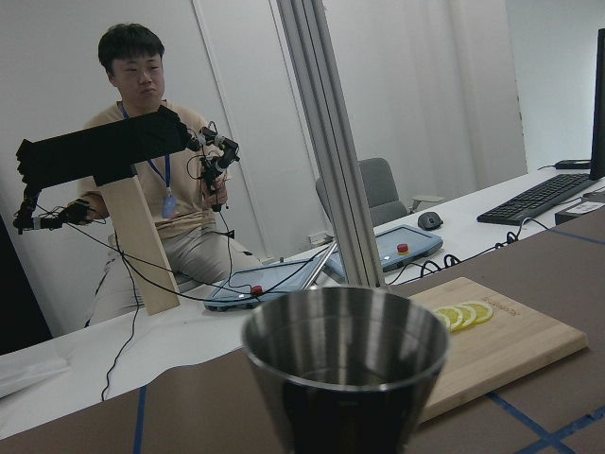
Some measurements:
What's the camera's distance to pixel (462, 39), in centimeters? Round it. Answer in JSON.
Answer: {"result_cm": 247}
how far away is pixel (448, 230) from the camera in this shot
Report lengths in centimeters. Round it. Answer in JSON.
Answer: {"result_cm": 132}
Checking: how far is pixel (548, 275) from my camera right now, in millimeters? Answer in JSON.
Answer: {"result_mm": 699}
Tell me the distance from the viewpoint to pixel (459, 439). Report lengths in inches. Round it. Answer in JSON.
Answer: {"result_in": 17}
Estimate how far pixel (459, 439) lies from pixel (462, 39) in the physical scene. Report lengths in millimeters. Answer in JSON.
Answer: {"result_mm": 2516}
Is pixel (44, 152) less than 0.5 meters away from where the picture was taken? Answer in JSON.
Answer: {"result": false}
